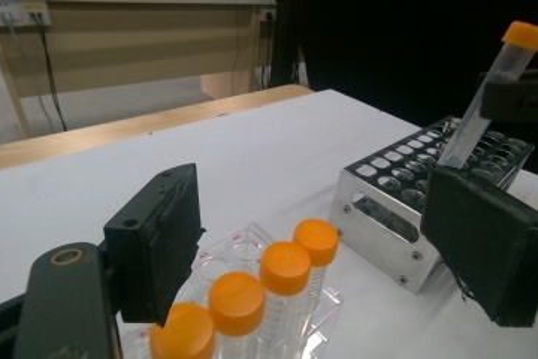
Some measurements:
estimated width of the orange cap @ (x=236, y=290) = 1.9 centimetres
